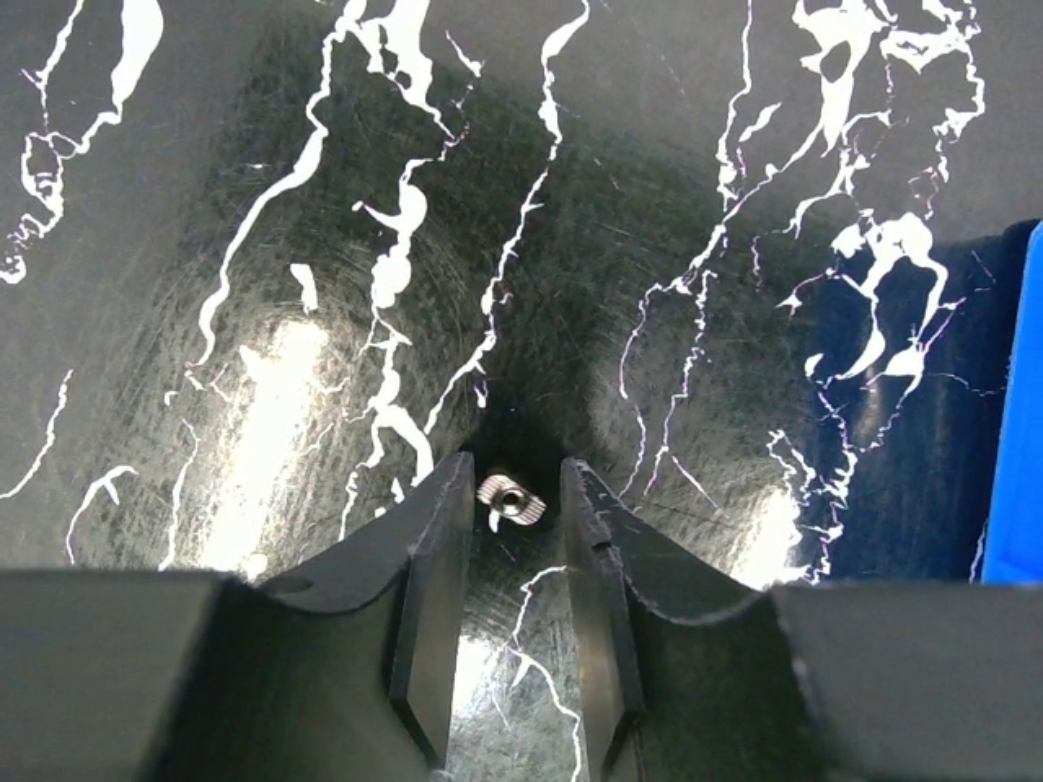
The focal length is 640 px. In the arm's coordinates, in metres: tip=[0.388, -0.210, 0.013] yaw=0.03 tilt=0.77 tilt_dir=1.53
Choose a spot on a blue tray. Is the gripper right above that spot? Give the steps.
Blue tray: pixel (1016, 520)
Spot straight below the gripper: (514, 476)
Gap right in the image ≈ 0.120 m
Gap up in the image ≈ -0.009 m
Image right, in the arm's axes = (cos(yaw), sin(yaw)) = (cos(0.03), sin(0.03)) = (1.000, 0.030)
Image up, in the arm's axes = (-sin(yaw), cos(yaw)) = (-0.030, 1.000)
Move = gap right × image right + gap up × image up = 0.120 × (1.000, 0.030) + (-0.009) × (-0.030, 1.000) = (0.120, -0.005) m
Target = tip + move = (0.388, -0.210) + (0.120, -0.005) = (0.508, -0.215) m
Distance to move = √(0.120² + (-0.005)²) = 0.120 m
Lined up (within 0.02 m)? 0.120 ≥ 0.02, so no
